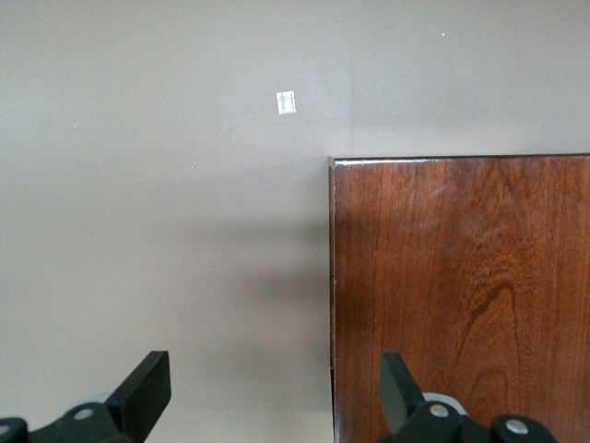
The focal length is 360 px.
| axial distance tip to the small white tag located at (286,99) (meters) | 0.36 |
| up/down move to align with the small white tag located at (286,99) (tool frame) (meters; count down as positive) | -0.21 |
